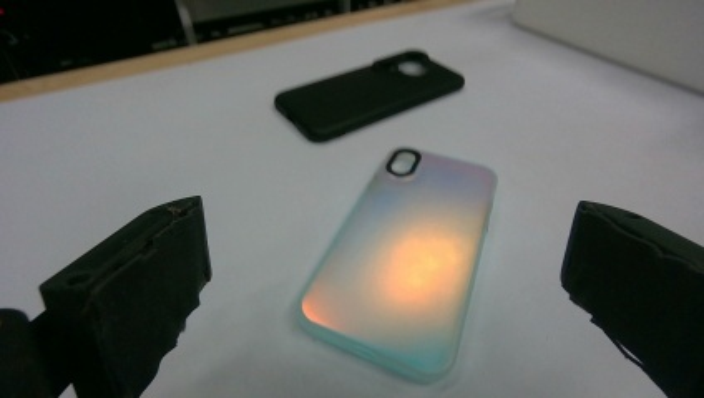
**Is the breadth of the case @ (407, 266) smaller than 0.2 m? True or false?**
True

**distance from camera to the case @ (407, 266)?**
Roughly 19.3 cm.

